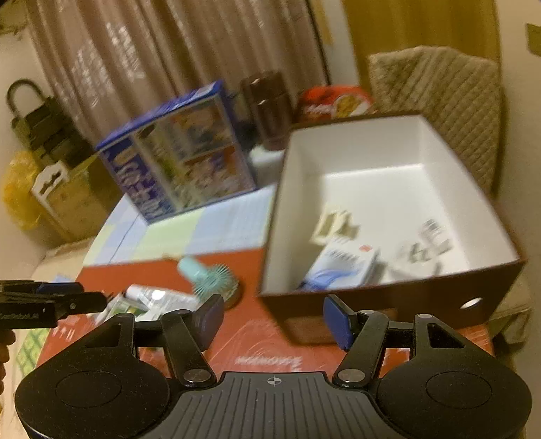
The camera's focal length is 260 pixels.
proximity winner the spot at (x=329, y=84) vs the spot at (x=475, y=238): the spot at (x=475, y=238)
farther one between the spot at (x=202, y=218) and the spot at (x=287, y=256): the spot at (x=202, y=218)
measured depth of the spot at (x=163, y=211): 55.6 cm
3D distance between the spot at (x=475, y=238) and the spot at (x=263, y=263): 25.5 cm
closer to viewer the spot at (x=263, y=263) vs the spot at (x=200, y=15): the spot at (x=263, y=263)
